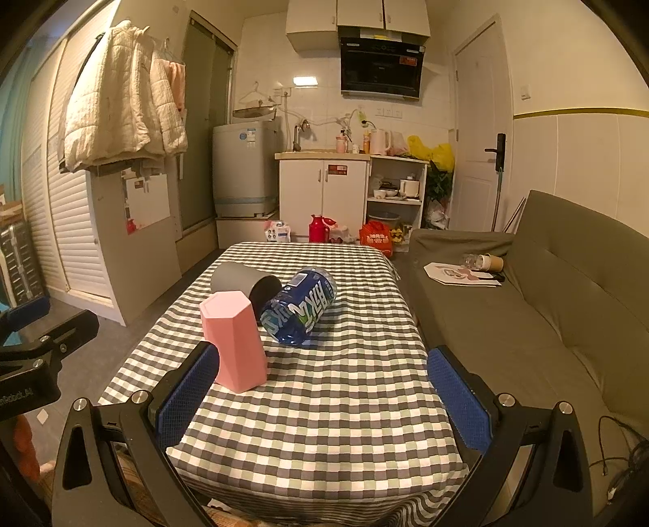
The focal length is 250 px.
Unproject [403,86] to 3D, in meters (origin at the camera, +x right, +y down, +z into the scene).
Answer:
(0.704, -1.669, 1.702)

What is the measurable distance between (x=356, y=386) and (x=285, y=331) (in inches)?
4.37

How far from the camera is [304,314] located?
28.8 centimetres

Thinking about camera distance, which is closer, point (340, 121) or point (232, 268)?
point (232, 268)

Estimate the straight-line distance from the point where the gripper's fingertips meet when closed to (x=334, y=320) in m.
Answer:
0.237

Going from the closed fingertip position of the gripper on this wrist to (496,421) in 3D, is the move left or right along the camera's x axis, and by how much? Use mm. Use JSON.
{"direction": "right", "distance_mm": 51}

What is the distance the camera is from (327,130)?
2069 millimetres

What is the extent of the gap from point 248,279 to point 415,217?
2.071 metres

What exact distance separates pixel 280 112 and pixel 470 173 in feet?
5.878

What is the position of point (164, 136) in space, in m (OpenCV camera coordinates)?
(-0.776, -0.661, 0.899)

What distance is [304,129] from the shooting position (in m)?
2.051

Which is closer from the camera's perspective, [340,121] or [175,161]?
[175,161]

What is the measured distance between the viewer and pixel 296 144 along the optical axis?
6.805 ft

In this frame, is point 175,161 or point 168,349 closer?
point 168,349

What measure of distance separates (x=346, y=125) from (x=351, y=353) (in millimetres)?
2277

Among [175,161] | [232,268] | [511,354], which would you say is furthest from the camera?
[175,161]

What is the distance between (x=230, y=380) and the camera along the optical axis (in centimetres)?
23.0

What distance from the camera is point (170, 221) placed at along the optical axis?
1.400m

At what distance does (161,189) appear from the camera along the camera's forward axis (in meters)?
1.260

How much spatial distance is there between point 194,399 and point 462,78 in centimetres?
255.8

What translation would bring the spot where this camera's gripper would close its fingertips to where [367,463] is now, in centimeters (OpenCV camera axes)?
(3.6, 12.9, 3.8)

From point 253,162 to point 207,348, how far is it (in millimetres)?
1963

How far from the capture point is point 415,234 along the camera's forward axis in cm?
109.8

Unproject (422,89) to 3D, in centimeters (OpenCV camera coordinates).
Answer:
(93.4, -174.4, 177.5)

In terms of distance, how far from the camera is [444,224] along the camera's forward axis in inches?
83.63

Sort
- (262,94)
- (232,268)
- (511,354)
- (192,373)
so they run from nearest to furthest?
(192,373), (232,268), (511,354), (262,94)

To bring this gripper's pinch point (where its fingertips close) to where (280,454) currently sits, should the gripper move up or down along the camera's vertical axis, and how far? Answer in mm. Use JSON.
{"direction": "down", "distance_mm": 123}
